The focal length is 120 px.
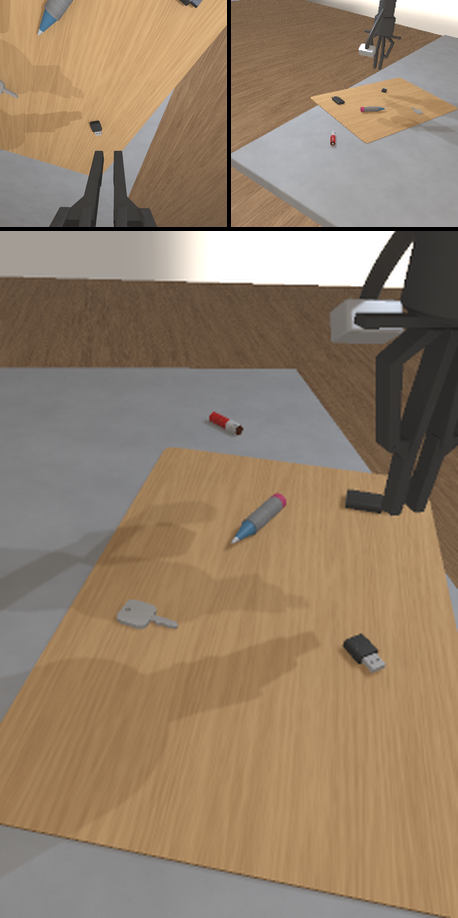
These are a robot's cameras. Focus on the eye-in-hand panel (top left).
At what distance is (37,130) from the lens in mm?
248

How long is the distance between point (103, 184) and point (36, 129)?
243 mm

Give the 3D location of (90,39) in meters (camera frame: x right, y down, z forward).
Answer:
(-0.029, -0.094, 0.156)

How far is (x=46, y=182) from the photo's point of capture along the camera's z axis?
0.368m

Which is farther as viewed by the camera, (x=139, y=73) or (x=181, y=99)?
(x=181, y=99)

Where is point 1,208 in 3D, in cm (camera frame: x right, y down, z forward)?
(-45.7, 38.6, 50.2)

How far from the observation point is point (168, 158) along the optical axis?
53.05 inches

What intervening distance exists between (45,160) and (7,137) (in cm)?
9.4

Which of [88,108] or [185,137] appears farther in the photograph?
[185,137]

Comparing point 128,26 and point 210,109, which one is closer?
point 128,26

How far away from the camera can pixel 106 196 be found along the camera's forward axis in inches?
15.89

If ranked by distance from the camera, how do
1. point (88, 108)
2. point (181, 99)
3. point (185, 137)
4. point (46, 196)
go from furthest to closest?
point (185, 137)
point (181, 99)
point (46, 196)
point (88, 108)

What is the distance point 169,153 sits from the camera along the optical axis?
4.249 feet

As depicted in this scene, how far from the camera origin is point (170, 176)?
1.543m

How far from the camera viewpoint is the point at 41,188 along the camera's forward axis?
0.392 metres

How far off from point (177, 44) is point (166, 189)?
204.0 cm

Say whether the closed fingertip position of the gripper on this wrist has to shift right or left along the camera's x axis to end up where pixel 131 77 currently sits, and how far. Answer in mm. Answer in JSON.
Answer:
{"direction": "right", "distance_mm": 31}

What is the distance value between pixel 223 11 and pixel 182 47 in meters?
0.049

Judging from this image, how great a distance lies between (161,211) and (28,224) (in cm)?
229.8

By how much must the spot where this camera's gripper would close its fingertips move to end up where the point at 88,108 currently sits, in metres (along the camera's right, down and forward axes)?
(-0.038, -0.052, 0.085)

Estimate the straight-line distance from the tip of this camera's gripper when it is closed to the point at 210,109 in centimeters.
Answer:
116.2

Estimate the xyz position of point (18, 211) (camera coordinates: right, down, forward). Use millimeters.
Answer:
(-399, 409, 514)

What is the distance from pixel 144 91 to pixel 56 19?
143 millimetres

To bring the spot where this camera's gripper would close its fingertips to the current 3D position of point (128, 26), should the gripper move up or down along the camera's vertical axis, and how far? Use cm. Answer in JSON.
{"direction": "up", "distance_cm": 14.7}

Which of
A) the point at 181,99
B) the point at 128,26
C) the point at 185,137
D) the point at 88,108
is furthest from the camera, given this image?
the point at 185,137

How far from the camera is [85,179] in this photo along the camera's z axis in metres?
0.348

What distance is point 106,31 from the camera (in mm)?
150
